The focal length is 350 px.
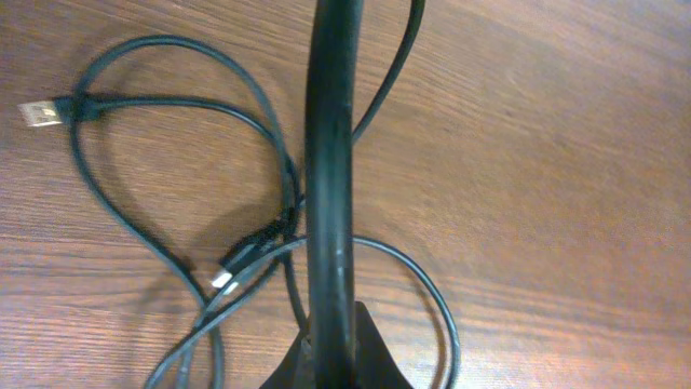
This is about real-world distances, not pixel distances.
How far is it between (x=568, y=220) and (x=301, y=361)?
0.326m

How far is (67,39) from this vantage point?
0.208 metres

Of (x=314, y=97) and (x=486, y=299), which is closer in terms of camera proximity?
(x=314, y=97)

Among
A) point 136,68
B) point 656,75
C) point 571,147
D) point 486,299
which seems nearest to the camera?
point 136,68

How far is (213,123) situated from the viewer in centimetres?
22.8

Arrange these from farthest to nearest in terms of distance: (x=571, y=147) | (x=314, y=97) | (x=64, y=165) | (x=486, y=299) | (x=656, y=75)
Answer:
(x=656, y=75)
(x=571, y=147)
(x=486, y=299)
(x=64, y=165)
(x=314, y=97)

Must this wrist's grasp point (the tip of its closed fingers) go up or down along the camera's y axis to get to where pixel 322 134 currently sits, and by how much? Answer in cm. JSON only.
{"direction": "up", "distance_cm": 4.3}

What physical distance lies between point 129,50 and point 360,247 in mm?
196

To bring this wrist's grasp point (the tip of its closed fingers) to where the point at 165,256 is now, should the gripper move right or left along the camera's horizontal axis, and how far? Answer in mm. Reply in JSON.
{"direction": "left", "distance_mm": 105}

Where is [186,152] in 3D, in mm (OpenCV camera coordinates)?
(-100, -26, 219)

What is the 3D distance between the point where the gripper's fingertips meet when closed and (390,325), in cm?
16.2

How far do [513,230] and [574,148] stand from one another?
0.115 metres

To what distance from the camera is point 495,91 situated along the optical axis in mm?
311

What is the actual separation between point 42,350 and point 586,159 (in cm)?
43.5

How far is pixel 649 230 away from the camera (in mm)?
347

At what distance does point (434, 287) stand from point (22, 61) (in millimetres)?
293

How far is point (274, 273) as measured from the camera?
22.4 cm

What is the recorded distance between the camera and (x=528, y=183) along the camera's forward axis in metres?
0.306

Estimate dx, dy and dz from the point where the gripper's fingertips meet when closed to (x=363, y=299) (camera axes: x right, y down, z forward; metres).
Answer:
(0.013, 0.038, 0.145)

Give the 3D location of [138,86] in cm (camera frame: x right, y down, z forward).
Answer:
(-12.9, -6.7, 21.7)

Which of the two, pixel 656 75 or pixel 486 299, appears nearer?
pixel 486 299

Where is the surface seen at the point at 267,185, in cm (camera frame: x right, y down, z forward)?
(-5.2, -0.6, 23.2)

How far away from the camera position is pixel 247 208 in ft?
0.741

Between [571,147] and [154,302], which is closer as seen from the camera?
[154,302]

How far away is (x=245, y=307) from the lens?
21.6cm

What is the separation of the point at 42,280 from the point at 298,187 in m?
0.149

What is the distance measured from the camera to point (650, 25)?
407 millimetres
